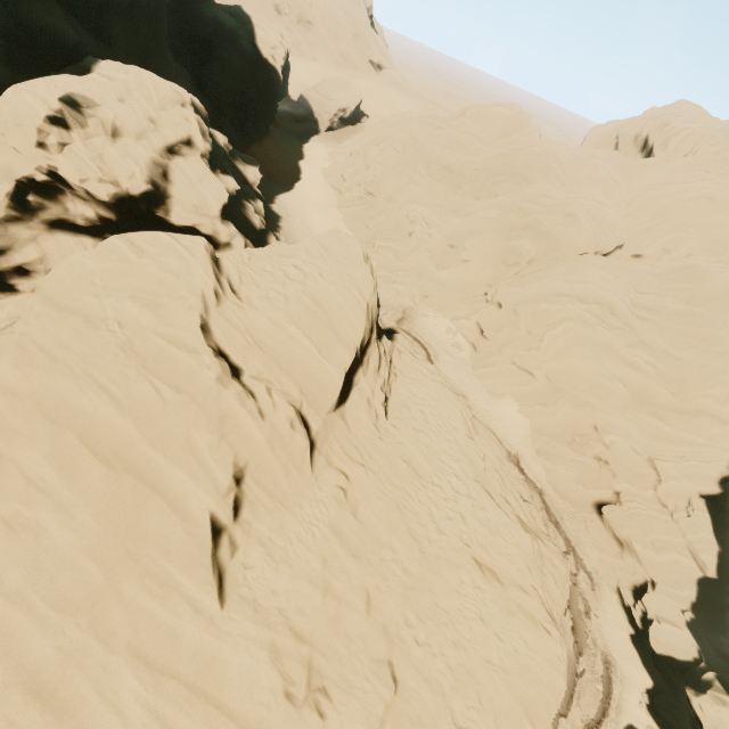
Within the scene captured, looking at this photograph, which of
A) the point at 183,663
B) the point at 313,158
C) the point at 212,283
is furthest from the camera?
the point at 313,158

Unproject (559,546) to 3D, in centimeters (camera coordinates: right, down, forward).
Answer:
(1213, 1128, 2264)

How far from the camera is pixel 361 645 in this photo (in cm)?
982

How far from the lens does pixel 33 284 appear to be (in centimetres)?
2325

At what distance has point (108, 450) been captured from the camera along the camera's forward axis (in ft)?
31.6

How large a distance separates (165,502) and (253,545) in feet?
8.59

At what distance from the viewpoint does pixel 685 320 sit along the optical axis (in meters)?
25.5

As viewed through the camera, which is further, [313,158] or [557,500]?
[313,158]

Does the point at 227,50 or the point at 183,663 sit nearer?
the point at 183,663

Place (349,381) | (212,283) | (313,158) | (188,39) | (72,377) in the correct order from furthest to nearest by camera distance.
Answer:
(313,158) → (188,39) → (349,381) → (212,283) → (72,377)

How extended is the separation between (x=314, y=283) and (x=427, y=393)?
26.6 feet

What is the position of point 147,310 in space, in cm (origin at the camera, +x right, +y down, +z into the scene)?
(-659, -164, 1107)

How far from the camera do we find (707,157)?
32.7m

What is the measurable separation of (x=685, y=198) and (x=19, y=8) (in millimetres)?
50351

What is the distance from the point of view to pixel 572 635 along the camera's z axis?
19.9 meters

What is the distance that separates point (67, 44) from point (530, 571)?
141ft

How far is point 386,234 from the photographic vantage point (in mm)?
39375

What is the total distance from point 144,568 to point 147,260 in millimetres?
9133

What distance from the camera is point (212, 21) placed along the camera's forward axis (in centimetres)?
4144

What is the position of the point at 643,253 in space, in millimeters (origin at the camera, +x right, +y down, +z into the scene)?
(24450, -9750, 32000)

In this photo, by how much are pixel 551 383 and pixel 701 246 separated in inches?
721

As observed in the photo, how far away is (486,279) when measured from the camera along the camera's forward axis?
33375mm
